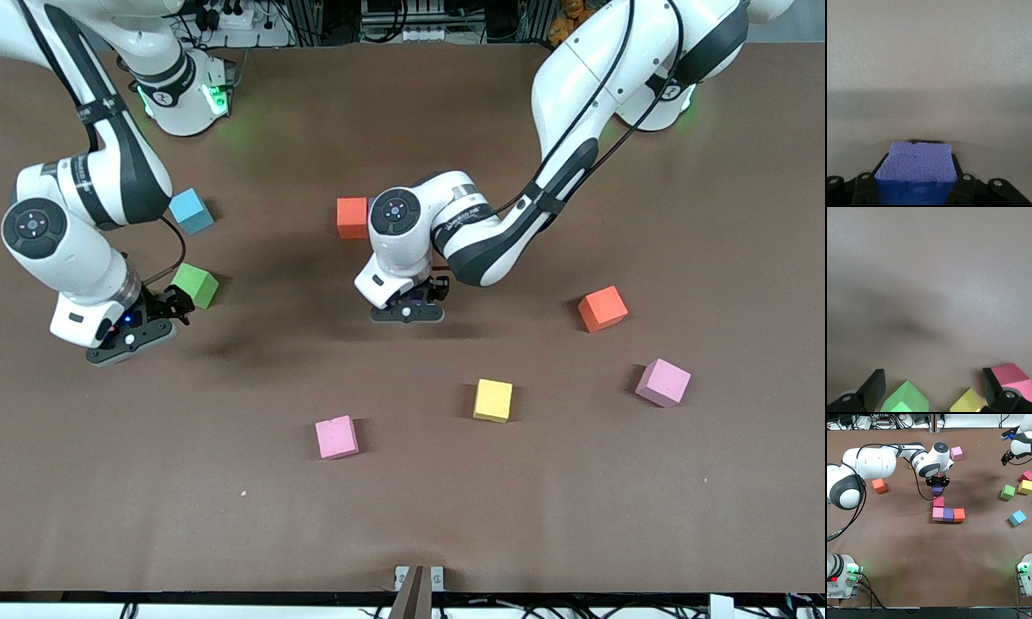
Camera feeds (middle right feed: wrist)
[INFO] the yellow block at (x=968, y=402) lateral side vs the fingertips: right
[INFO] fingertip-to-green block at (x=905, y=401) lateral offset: left by 4.9 centimetres
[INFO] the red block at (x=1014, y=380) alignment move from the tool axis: right by 12.1 centimetres, down by 6.0 centimetres
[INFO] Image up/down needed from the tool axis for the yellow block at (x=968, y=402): down
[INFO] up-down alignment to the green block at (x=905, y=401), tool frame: down by 9.1 centimetres
